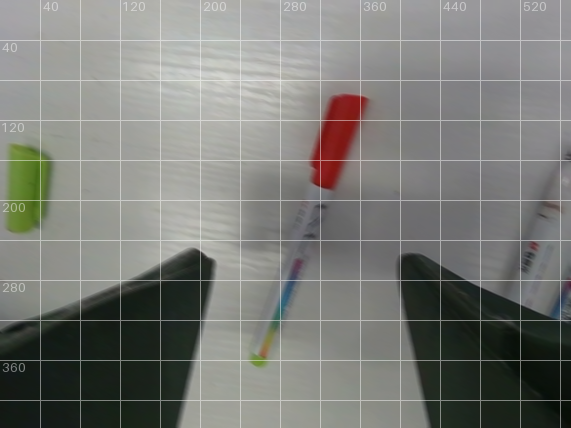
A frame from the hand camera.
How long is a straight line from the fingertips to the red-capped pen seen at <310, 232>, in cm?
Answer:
roughly 3.0 centimeters
